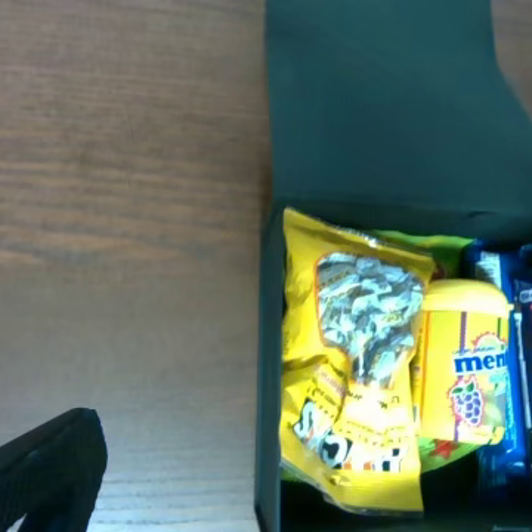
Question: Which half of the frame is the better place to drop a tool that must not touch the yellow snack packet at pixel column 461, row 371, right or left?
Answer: left

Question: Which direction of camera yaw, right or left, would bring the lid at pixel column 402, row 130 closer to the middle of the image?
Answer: right

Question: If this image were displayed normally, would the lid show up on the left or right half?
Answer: right

